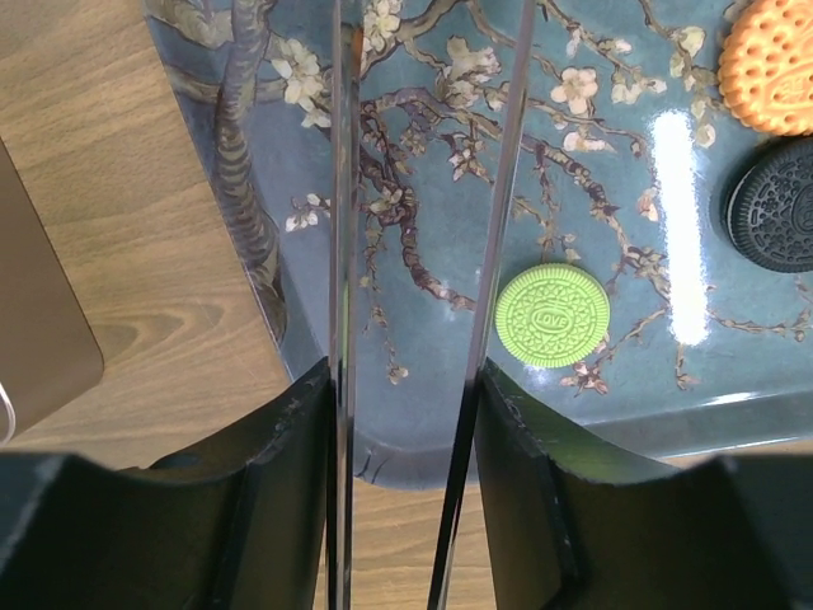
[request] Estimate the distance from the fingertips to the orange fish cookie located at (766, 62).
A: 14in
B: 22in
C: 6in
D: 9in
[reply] C
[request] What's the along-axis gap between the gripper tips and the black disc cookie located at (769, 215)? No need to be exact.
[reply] 2in
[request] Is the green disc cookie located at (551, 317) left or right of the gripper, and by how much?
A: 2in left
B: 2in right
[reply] B
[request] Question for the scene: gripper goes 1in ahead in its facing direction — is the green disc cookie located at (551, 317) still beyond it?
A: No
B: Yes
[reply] B
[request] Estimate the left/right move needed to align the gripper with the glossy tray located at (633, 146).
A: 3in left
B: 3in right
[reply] B
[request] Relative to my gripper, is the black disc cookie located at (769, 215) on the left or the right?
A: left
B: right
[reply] B
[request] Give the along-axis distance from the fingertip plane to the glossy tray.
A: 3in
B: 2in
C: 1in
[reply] A
